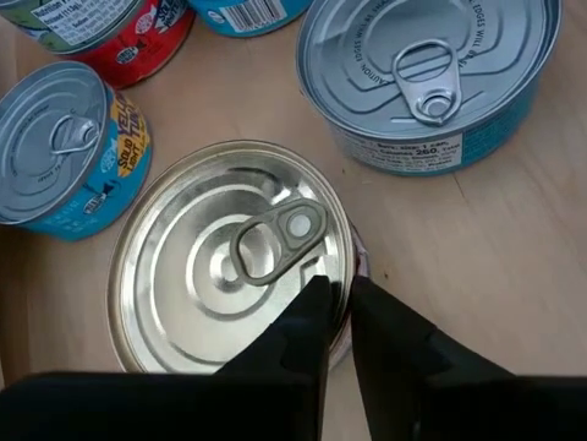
> How far is the gold-lidded tin located at (232, 276) from the spot at (126, 27)? Reply in plain English.
approx 14.7 cm
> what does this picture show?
several tin cans, most with ring-pull lids, sit on a light wooden surface, with dark gripper fingers reaching in from the bottom.
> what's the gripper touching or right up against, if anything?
a can with a shiny ring-pull lid
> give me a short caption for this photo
tins on a wooden surface
> When you look at this picture and think about how far things are from the camera, which would you say is nearer, the spot at (82, 303) or the gold-lidded tin located at (232, 276)? Reply in plain English.
The nearer one is the gold-lidded tin located at (232, 276).
> What's the distance to the spot at (230, 107) from the camera position? Reply in plain English.
About 19.6 cm from the camera.
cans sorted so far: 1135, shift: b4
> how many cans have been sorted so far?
1135 cans
> Distance of the spot at (11, 183) from camera < 8 cm? (Y/N)
N
